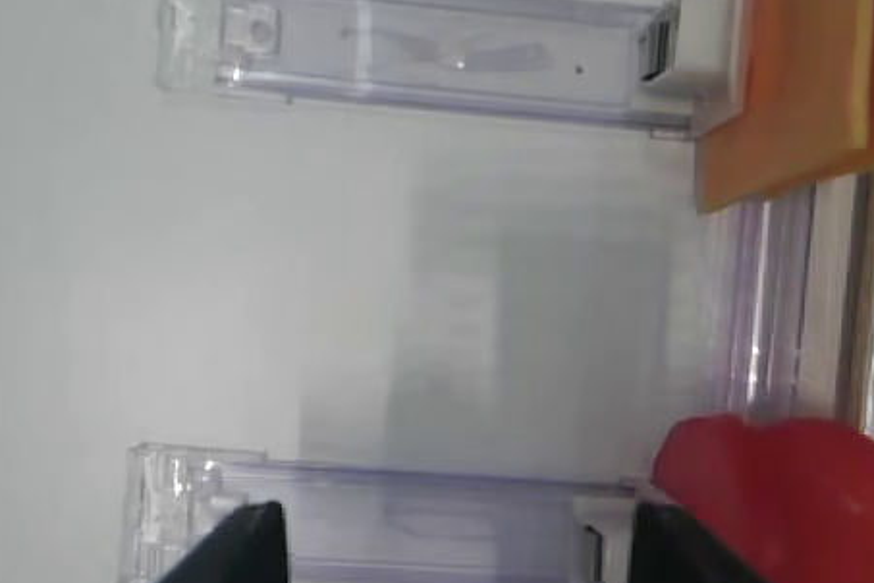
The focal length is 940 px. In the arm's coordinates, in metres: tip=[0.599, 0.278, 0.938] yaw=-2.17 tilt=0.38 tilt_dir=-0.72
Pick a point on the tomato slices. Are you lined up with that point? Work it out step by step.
Tomato slices: at (826, 547)
Going straight down, the gripper lands at: (424, 419)
Error right in the picture ≈ 0.091 m
Error up in the picture ≈ -0.023 m
Picture right, in the arm's axes = (cos(yaw), sin(yaw)) = (cos(-2.17), sin(-2.17)) = (-0.564, -0.826)
Picture up, in the arm's axes = (-sin(yaw), cos(yaw)) = (0.826, -0.564)
Move = error right * picture right + error up * picture up = 0.091 * (-0.564, -0.826) + (-0.023) * (0.826, -0.564) = (-0.070, -0.062) m
Goal = tip + move = (0.599, 0.278) + (-0.070, -0.062) = (0.529, 0.216) m
Distance to move = sqrt((-0.070)^2 + (-0.062)^2) = 0.094 m
Lined up (within 0.02 m)? 0.094 >= 0.02, so no
